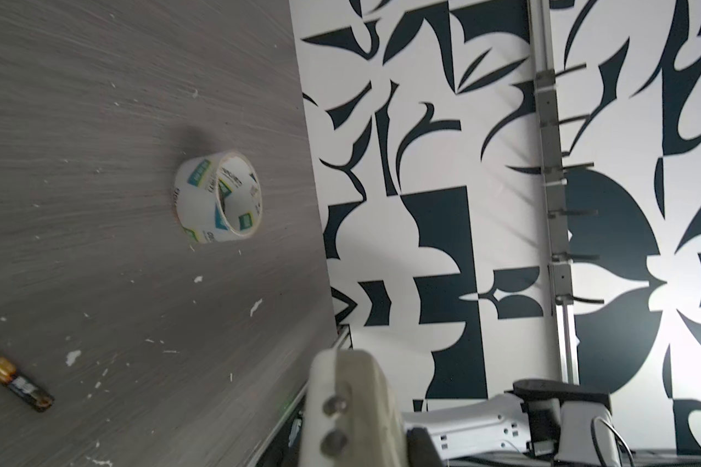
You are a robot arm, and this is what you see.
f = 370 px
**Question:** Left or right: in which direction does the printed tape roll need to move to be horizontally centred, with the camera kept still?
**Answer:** right

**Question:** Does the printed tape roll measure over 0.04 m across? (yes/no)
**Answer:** yes

